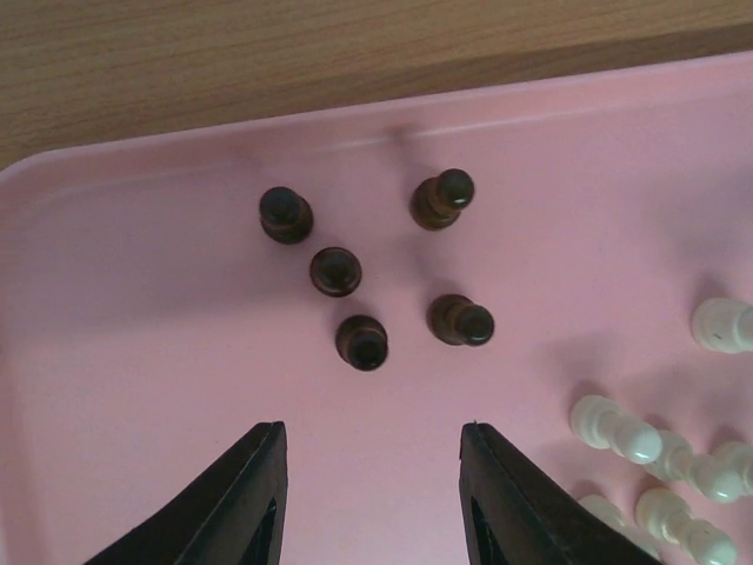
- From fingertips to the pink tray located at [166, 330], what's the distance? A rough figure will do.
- Approximately 78 millimetres.
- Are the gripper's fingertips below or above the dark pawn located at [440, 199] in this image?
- Below.
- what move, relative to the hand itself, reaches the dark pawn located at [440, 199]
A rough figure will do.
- Right: 17 millimetres, up: 40 millimetres, forward: 48 millimetres.
